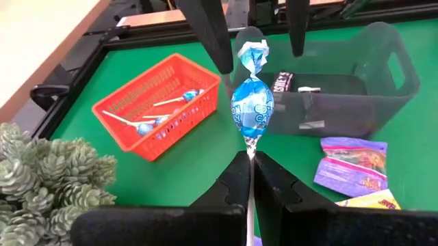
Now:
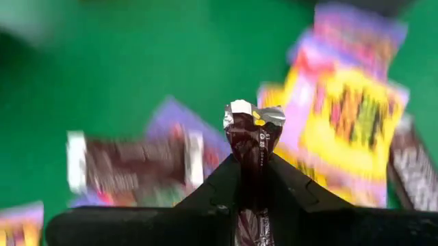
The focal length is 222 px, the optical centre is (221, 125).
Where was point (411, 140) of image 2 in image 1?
hidden
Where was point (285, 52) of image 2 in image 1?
[312, 175]
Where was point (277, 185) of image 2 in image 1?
on the gripper
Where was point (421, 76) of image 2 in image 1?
[412, 174]
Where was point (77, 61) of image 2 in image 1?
hidden
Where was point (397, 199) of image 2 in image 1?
out of view
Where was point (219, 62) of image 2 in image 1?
hidden
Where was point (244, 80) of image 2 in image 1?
hidden
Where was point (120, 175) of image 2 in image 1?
out of view
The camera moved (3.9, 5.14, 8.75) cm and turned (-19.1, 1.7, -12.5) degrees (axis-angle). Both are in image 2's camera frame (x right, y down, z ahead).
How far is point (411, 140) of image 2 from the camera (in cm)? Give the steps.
Match in image 1: hidden, so can't triangulate
Estimated depth ≈ 14.1 cm
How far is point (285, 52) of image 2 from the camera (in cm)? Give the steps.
Match in image 1: (312, 175)
Lens distortion: small
With the camera's turn undone = (312, 175) rotated by (19.1, -1.7, 12.5) degrees = (297, 118)
Shift in y = 118 - 52 = 66 px
Pixels from centre = 118 - 125 = -7 px
Depth = (focal length · move down - pixels from centre · move ahead) / shift = (222 · 5.14 - (-7) · 8.75) / 66 = (1141.08 - (-61.25)) / 66 = 1202.33 / 66 = 18.2 cm
